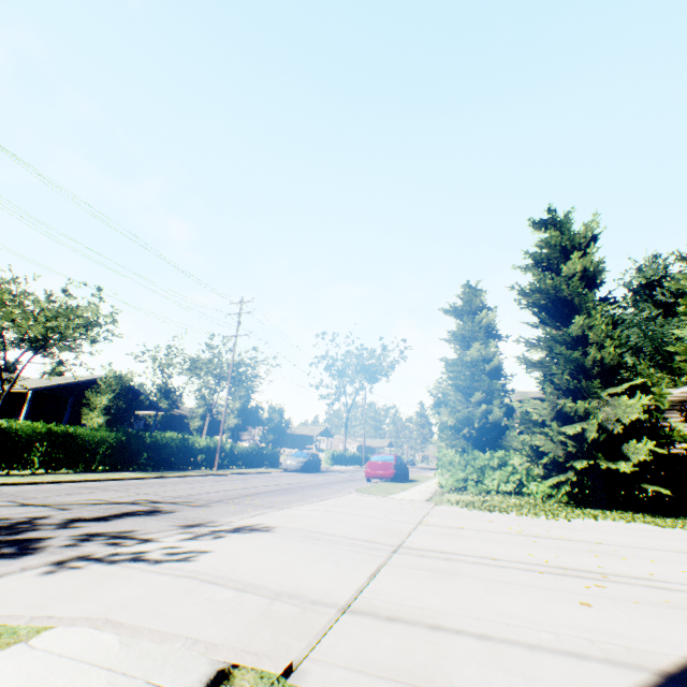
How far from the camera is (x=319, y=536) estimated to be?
5781 mm

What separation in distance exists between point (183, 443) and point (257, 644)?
21818 millimetres

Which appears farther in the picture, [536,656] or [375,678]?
[536,656]

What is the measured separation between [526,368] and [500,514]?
641 centimetres

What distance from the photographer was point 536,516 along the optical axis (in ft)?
30.9

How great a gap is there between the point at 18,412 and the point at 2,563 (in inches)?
1628

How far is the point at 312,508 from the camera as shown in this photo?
345 inches

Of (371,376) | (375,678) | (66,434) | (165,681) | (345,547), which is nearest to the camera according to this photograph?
(165,681)

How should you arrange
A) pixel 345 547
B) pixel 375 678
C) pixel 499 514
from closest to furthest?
1. pixel 375 678
2. pixel 345 547
3. pixel 499 514

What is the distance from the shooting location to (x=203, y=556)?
14.3ft

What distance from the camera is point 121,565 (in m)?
3.93

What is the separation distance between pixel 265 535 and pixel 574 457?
1112 centimetres

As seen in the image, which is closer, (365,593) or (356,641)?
(356,641)

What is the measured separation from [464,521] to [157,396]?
140 ft

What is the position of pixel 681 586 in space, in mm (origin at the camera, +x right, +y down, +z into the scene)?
(4231, 3047, 4305)

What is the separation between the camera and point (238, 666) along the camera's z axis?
213cm

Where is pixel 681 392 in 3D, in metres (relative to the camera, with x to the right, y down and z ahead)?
(18.78, 2.72, 19.11)

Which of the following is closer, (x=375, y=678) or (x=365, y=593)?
(x=375, y=678)

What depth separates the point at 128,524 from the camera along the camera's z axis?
6.07 metres

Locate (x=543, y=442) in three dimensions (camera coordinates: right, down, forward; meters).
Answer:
(7.34, 3.64, 12.59)

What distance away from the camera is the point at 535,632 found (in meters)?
2.93

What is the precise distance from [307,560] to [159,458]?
18.7 m

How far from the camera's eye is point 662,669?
8.14 feet
